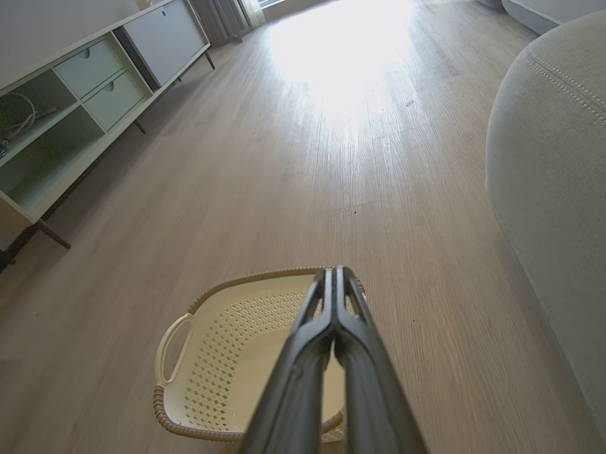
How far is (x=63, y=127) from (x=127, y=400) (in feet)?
4.20

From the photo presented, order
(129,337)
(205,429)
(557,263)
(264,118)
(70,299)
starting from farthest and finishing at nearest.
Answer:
(264,118) → (70,299) → (129,337) → (205,429) → (557,263)

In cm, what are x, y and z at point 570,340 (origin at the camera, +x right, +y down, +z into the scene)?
(27.6, 11.7, 29.2)

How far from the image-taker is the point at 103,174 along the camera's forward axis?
1623 mm

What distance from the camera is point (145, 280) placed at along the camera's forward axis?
0.89m

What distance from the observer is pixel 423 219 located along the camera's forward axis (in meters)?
0.66

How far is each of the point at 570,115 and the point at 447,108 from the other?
747mm

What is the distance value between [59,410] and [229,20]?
3010mm

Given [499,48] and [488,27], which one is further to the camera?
[488,27]

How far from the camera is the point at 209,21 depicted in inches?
107.79

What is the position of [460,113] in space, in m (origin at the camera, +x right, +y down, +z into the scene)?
(0.473, -0.343, 0.890)

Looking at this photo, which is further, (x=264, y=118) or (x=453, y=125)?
(x=264, y=118)

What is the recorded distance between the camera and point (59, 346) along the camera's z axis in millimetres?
840

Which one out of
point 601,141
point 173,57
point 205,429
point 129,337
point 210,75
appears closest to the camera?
point 601,141

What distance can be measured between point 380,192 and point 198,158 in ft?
2.84

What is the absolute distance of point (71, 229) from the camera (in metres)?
1.31

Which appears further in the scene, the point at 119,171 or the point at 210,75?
the point at 210,75

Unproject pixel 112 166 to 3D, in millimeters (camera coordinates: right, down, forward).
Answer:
(-974, -309, 1672)

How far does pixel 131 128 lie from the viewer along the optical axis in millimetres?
2040

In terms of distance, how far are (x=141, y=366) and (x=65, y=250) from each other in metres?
0.77

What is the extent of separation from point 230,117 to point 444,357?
4.752ft

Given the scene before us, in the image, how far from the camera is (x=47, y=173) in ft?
4.30

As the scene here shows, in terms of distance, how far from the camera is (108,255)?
41.88 inches
